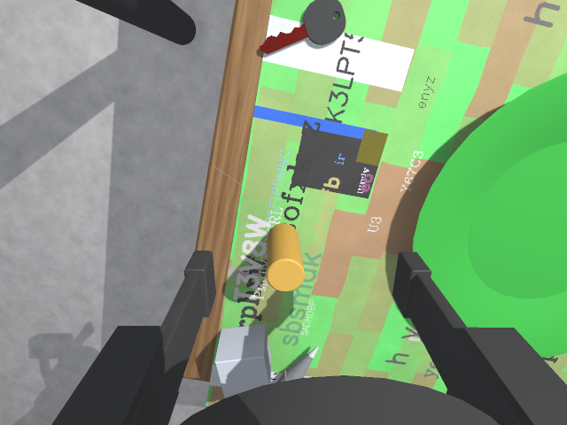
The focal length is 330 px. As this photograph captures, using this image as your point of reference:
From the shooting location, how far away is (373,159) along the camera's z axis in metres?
0.21

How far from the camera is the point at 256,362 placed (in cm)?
22.6

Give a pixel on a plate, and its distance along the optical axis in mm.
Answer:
(505, 221), 227 mm

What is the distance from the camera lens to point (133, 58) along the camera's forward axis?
1032mm

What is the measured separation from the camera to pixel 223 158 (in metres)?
0.21

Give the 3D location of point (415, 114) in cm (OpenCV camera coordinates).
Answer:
(8.1, -6.0, 20.3)

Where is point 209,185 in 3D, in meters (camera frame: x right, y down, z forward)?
(-0.048, -0.018, 0.215)

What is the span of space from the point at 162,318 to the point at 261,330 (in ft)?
4.25

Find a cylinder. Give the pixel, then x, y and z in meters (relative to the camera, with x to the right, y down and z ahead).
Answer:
(284, 258), at (0.001, 0.025, 0.179)

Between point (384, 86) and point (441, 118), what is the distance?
0.04 meters

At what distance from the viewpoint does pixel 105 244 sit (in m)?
1.26

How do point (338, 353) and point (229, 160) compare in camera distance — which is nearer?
point (229, 160)

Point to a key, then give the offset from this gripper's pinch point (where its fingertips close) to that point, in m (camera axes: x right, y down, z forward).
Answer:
(312, 27), offset (0.006, -0.130, 0.029)

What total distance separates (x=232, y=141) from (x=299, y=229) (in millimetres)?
75

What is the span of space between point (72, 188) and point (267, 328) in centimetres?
119.4

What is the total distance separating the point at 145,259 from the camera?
1.29 meters

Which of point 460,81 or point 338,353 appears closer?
point 460,81

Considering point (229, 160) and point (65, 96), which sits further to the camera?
point (65, 96)

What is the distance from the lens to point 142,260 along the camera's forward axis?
1290 mm

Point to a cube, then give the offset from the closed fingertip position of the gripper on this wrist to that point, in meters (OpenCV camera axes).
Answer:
(243, 359), offset (-0.037, 0.072, 0.073)

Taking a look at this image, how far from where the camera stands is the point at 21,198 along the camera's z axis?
118.4 cm
